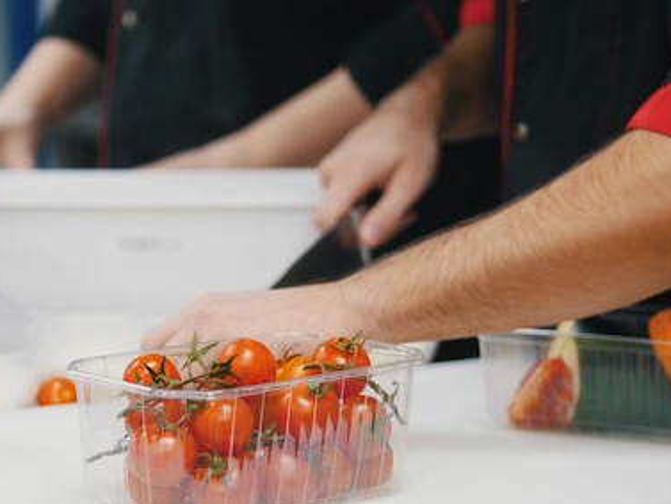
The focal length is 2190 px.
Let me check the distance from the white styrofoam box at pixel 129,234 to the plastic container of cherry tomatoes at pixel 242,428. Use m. ~0.592 meters.
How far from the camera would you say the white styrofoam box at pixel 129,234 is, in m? ~1.823 meters.
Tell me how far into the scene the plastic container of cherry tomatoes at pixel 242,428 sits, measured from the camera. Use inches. ~49.3 inches.
